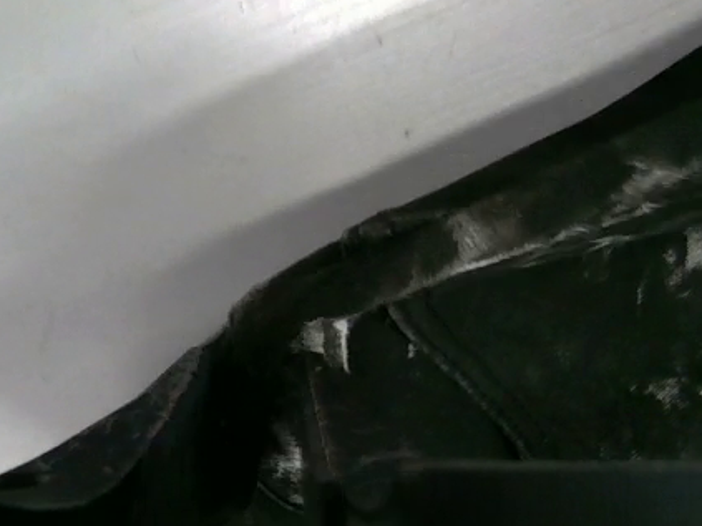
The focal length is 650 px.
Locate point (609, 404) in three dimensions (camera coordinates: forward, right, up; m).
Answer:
(0.218, 0.083, -0.046)

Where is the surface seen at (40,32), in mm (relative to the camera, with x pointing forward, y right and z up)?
(182, -90, 67)

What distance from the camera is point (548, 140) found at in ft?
0.695

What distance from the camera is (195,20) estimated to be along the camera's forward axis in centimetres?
18.7

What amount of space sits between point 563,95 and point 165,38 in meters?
0.121

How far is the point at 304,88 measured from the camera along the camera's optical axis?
19.7 cm

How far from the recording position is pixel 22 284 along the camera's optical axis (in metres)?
0.202

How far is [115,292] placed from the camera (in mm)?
207

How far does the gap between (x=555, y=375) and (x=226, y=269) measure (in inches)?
4.34

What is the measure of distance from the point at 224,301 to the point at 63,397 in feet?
0.221

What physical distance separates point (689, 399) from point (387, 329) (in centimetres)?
10.3

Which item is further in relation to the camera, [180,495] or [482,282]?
[482,282]

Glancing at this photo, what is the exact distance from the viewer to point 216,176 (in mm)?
201

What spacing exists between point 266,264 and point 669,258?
123 mm

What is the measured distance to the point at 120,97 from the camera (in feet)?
0.623

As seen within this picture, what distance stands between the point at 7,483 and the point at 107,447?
15 mm

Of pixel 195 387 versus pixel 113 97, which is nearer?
pixel 195 387

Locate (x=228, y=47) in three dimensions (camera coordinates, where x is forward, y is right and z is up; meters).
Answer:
(0.191, -0.036, 0.063)

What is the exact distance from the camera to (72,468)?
0.076m

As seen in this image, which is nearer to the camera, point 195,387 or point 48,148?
point 195,387

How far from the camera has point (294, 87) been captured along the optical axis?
0.197m
